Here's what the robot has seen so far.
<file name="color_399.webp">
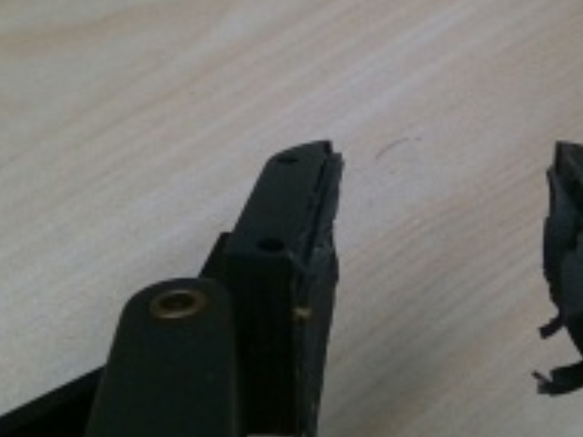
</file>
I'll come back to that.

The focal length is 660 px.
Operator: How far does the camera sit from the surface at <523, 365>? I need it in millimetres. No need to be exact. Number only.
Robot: 131
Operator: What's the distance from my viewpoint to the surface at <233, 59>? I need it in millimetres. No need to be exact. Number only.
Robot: 164
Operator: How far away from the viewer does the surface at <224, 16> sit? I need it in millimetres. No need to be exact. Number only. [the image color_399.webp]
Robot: 171
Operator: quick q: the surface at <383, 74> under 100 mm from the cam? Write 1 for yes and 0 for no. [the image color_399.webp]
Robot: 0
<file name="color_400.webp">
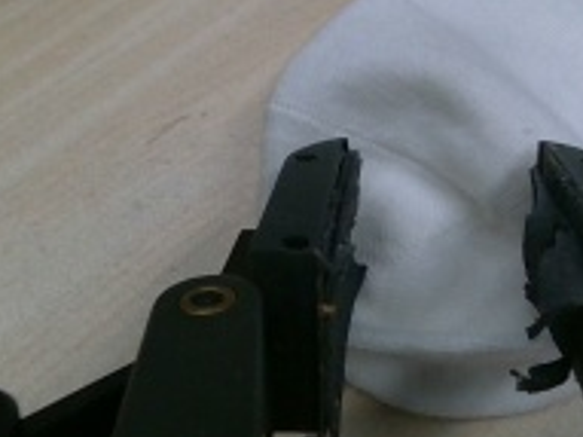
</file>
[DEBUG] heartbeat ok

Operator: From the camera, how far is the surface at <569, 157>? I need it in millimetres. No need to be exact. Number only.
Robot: 89
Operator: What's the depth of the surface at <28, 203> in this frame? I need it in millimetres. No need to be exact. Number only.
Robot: 119
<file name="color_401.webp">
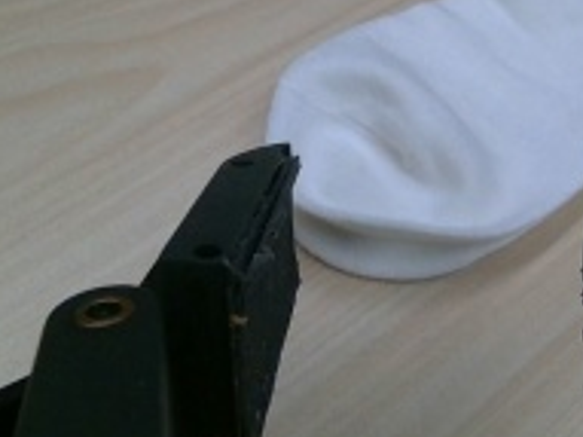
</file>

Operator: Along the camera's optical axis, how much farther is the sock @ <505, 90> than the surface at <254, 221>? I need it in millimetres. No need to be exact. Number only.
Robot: 118
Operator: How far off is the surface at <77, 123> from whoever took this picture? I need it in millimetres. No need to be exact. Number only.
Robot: 194
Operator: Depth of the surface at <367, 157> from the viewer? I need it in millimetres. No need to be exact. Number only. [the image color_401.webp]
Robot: 177
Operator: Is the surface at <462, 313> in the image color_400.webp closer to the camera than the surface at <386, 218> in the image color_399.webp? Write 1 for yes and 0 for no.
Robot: 1
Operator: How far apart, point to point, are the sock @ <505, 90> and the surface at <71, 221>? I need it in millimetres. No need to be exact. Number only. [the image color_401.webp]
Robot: 131
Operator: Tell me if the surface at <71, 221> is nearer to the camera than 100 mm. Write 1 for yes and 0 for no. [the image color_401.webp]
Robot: 0
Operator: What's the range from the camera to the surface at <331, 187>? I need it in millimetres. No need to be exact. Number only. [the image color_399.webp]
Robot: 95
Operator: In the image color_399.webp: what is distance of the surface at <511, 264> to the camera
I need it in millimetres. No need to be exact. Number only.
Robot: 140
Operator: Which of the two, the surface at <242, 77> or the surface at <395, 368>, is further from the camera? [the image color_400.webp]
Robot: surface at <242, 77>
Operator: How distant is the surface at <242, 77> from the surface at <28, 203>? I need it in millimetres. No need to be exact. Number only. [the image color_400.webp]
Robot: 44
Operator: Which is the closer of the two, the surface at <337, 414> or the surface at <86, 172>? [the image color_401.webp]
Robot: surface at <337, 414>
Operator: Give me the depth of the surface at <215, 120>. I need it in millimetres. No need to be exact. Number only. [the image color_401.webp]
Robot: 197
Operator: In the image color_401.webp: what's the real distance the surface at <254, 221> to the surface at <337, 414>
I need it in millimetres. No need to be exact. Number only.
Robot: 86
